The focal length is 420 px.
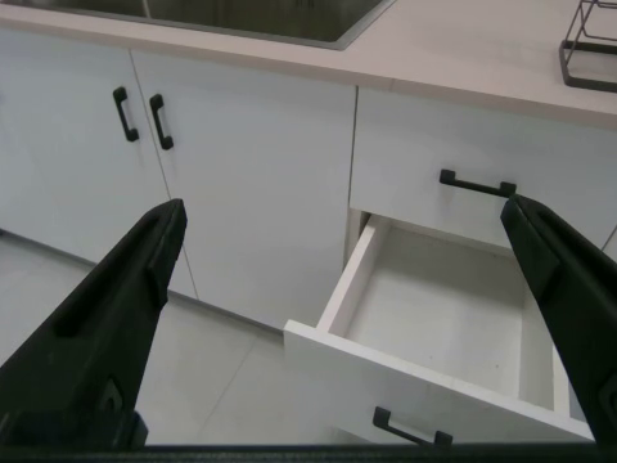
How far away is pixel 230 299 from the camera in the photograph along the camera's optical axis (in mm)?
1025

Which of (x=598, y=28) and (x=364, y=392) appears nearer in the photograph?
(x=364, y=392)

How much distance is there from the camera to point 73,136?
0.878 m

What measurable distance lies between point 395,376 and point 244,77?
47.1 cm

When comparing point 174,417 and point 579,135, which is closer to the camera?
point 579,135

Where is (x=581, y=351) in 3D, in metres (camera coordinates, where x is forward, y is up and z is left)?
(0.092, -0.027, -0.061)

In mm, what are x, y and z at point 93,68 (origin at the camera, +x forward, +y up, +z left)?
(744, 284, 375)

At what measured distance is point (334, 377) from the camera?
544 mm

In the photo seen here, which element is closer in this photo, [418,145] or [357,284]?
[418,145]

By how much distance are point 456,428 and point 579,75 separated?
0.482 meters

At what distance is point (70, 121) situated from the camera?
85.4cm

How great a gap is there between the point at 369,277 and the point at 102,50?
616 millimetres

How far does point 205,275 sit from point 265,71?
1.799 feet

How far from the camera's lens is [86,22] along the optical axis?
0.722 meters

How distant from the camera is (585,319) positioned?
91mm

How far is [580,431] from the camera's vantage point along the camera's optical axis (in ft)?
1.411

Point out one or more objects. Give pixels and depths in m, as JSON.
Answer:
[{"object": "open drawer", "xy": [447, 320], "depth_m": 0.756}]

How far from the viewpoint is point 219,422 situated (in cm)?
96.4
